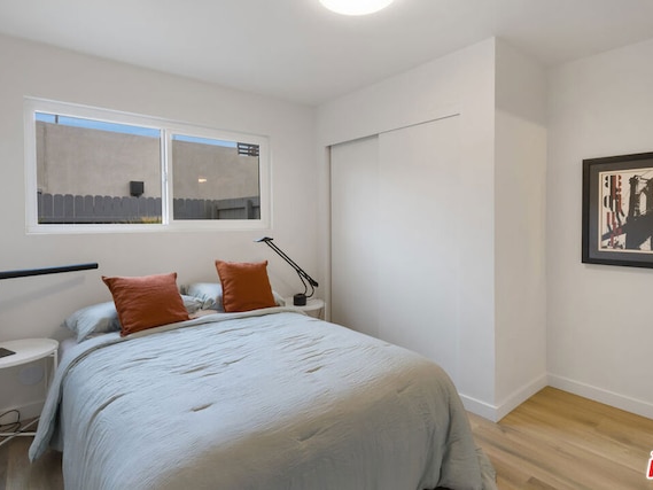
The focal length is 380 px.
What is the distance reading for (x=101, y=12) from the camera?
219 cm

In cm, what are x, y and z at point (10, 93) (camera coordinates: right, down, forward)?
(-201, -97, 249)

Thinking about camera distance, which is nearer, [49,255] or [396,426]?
[396,426]

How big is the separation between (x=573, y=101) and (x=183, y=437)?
3.29 meters

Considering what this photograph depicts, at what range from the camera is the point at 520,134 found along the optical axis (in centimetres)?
270

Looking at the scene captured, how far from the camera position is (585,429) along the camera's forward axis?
7.83 feet

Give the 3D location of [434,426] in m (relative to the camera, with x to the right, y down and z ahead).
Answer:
(0.49, 0.82, 1.73)

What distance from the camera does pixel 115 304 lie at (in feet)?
7.94

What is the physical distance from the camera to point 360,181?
3.52 meters

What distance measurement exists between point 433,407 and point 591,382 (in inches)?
73.9

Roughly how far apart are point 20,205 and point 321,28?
2.25 meters

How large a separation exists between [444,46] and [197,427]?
2644 millimetres

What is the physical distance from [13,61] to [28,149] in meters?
0.55

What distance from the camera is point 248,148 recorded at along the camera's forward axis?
3.64 meters

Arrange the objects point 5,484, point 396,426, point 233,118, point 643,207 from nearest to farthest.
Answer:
point 396,426, point 5,484, point 643,207, point 233,118

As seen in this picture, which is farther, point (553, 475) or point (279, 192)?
point (279, 192)

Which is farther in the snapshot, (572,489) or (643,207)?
(643,207)

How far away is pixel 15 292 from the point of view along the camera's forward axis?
2528 mm

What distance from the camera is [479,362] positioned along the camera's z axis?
8.59 ft

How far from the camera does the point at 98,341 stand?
2139 mm

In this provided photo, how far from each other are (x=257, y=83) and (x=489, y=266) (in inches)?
93.6

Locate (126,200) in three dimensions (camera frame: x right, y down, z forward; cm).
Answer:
(-156, -35, 303)

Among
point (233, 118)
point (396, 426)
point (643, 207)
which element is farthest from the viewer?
point (233, 118)
